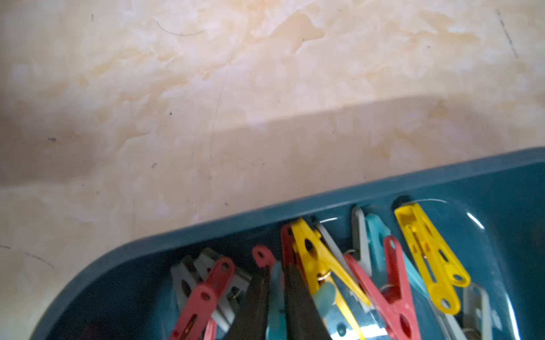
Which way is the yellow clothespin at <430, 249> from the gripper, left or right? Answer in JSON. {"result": "right"}
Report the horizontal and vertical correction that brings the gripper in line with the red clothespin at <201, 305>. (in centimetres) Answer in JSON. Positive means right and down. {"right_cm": -3.4, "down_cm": 0.4}
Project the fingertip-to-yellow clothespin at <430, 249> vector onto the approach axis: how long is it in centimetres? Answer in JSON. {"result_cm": 1.8}
